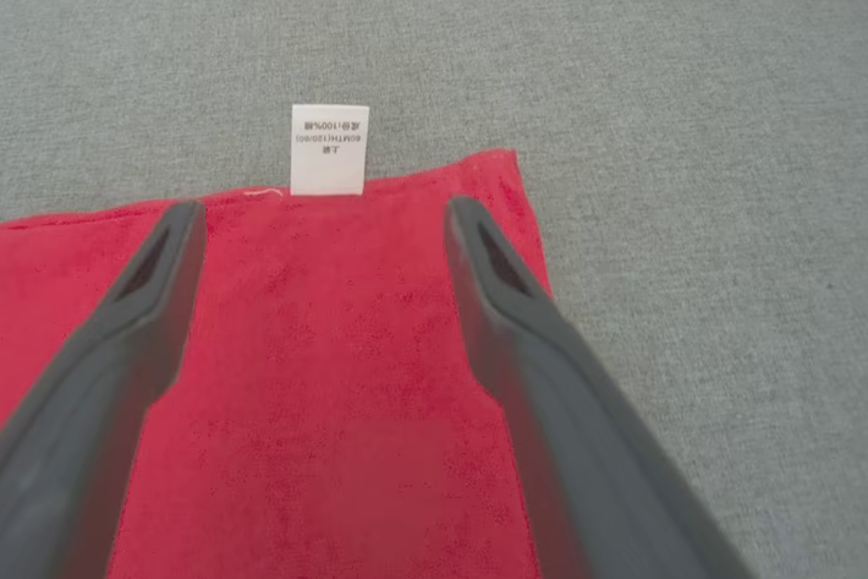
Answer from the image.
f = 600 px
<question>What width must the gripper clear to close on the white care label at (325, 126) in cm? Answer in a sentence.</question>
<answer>The white care label at (325, 126) is roughly 2.4 centimeters across.</answer>
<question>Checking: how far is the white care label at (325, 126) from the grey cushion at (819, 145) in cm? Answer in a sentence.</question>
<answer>In the real scene, the white care label at (325, 126) and the grey cushion at (819, 145) are separated by 18.1 centimeters, point to point.</answer>
